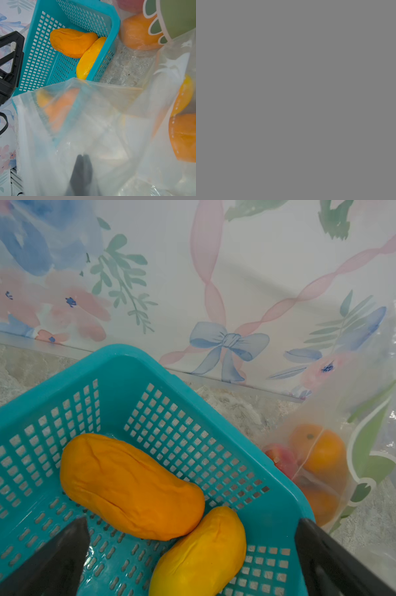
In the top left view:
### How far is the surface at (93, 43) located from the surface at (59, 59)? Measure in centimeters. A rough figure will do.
16 centimeters

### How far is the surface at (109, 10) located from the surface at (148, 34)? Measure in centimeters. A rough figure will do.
7 centimeters

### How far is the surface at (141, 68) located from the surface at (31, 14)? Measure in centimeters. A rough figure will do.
52 centimeters

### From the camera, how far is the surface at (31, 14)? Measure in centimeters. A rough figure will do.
It's 46 centimeters away.

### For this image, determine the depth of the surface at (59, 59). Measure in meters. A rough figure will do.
Approximately 0.39 meters.

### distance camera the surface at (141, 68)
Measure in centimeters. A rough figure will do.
27 centimeters from the camera.

